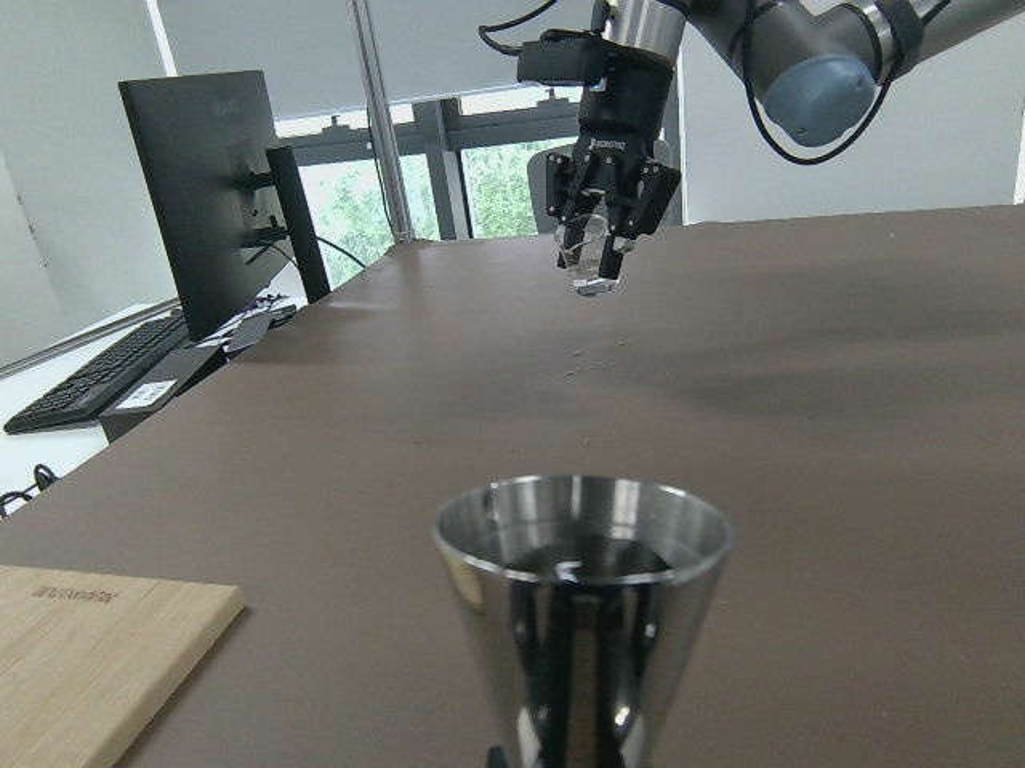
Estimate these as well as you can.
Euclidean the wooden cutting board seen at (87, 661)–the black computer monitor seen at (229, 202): 0.774 metres
